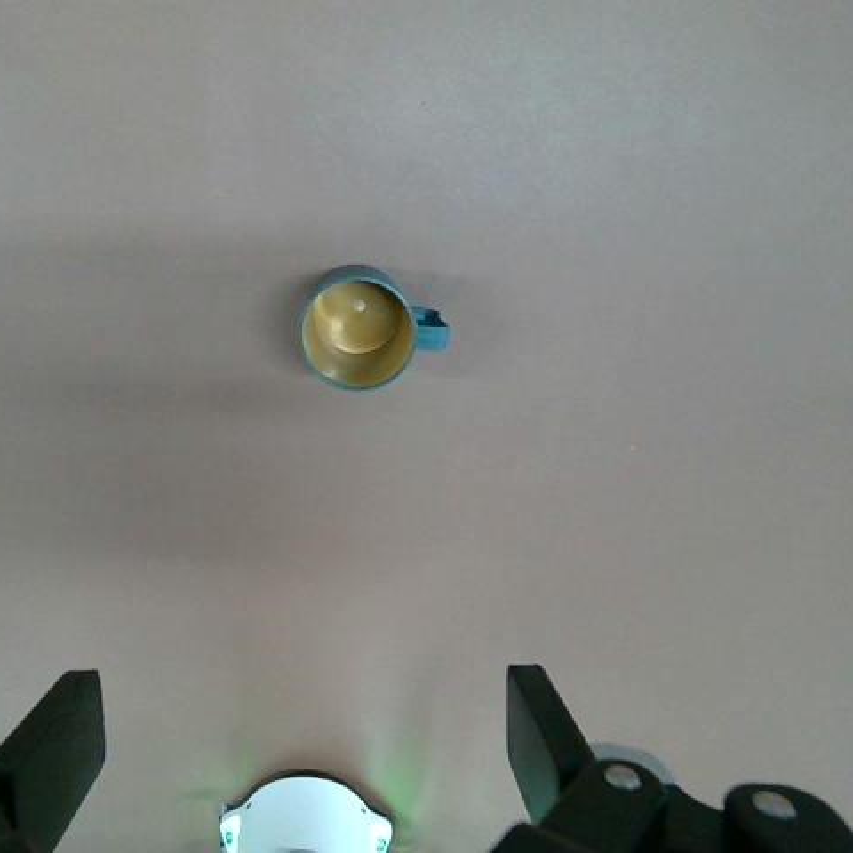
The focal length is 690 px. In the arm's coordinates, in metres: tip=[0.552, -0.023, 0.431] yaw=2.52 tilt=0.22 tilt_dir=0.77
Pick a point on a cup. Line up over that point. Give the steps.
Cup: at (359, 327)
Where the gripper would land: (353, 331)
Error right in the picture ≈ 0.005 m
Error up in the picture ≈ 0.003 m
Picture right, in the arm's axes = (cos(yaw), sin(yaw)) = (cos(2.52), sin(2.52)) = (-0.813, 0.582)
Picture up, in the arm's axes = (-sin(yaw), cos(yaw)) = (-0.582, -0.813)
Move = error right × picture right + error up × picture up = 0.005 × (-0.813, 0.582) + 0.003 × (-0.582, -0.813) = (-0.006, 0.000) m
New position = tip + move = (0.552, -0.023) + (-0.006, 0.000) = (0.546, -0.023) m
Length of the move = √((-0.006)² + 0.000²) = 0.006 m
Lined up to begin with (within 0.02 m)? 0.006 < 0.02, so yes
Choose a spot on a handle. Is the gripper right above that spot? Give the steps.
Handle: at (430, 327)
Where the gripper would land: (353, 331)
Error right in the picture ≈ 0.059 m
Error up in the picture ≈ 0.013 m
Picture right, in the arm's axes = (cos(yaw), sin(yaw)) = (cos(2.52), sin(2.52)) = (-0.813, 0.582)
Picture up, in the arm's axes = (-sin(yaw), cos(yaw)) = (-0.582, -0.813)
Move = error right × picture right + error up × picture up = 0.059 × (-0.813, 0.582) + 0.013 × (-0.582, -0.813) = (-0.056, 0.024) m
New position = tip + move = (0.552, -0.023) + (-0.056, 0.024) = (0.496, 0.001) m
Length of the move = √((-0.056)² + 0.024²) = 0.061 m
Lined up (within 0.02 m)? 0.061 ≥ 0.02, so no
